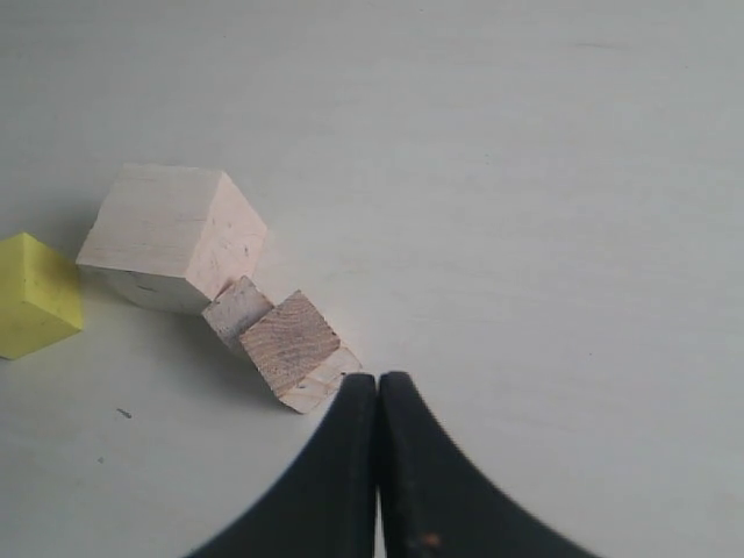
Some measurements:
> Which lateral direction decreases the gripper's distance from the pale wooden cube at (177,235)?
Left
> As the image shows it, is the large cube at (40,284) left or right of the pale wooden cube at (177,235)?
Left
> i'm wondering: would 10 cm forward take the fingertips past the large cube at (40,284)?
No
